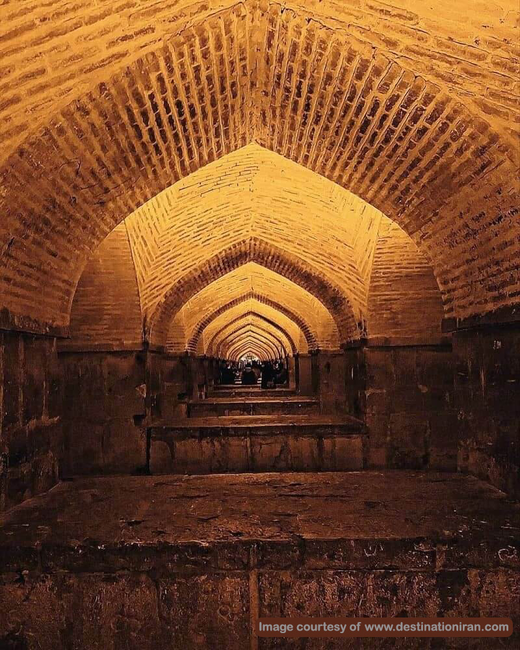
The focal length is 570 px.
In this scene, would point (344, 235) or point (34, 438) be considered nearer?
point (34, 438)

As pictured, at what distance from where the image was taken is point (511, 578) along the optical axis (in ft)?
9.28

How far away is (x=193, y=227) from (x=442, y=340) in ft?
11.2

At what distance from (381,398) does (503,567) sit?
4.56 m

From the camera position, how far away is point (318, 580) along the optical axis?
286cm

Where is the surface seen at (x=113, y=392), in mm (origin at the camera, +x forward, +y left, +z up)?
(7379, 1883, -864)

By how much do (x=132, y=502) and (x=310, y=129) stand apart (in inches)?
111

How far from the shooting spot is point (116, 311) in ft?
23.9

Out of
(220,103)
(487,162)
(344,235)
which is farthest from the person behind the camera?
(344,235)

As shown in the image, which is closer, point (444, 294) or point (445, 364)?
point (444, 294)

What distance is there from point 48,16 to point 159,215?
397cm

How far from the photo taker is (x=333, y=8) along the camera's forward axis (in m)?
3.07

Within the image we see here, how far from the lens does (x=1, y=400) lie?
3555 millimetres

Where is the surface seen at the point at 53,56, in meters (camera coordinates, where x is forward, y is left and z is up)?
(2.97, 1.07, 1.39)

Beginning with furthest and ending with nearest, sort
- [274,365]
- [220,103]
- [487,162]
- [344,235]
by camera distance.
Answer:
[274,365]
[344,235]
[220,103]
[487,162]

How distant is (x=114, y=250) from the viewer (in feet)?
21.5

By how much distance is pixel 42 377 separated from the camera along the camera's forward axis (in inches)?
167

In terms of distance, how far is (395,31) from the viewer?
10.1 ft

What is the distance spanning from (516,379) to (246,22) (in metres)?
2.71

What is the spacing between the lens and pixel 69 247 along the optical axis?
4.24 meters

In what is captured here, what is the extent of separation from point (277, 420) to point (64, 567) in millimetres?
5048

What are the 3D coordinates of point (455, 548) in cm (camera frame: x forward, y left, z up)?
(283, -96, -110)

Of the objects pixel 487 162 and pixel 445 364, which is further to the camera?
pixel 445 364
